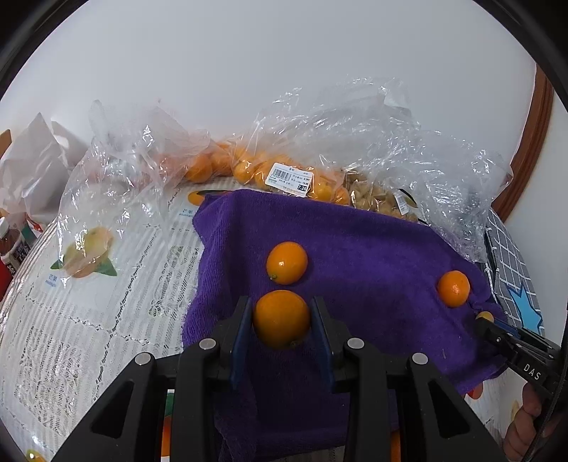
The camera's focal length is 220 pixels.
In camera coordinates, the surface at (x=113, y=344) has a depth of 0.107 m.
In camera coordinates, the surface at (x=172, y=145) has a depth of 0.216 m.
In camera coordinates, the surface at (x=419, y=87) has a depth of 0.258 m.
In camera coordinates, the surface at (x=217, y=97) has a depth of 0.282 m.
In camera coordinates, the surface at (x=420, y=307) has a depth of 0.184 m.
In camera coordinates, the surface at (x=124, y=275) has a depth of 0.149 m.
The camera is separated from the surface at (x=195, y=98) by 0.279 m.
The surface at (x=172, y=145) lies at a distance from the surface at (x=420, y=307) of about 0.327 m.
